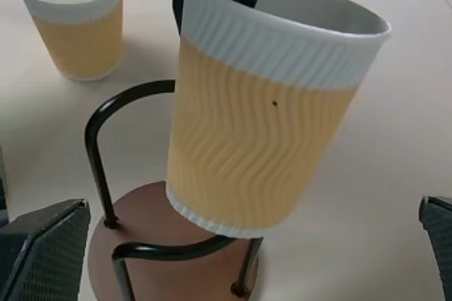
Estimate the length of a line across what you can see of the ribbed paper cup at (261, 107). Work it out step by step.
True span ≈ 6.0 cm
Edge pixels: (175, 99), (343, 115)
Apparent span = √((343 - 175)² + (115 - 99)²) = 169 px
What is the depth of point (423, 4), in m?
0.468
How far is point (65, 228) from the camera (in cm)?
9.0
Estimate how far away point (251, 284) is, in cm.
32.2
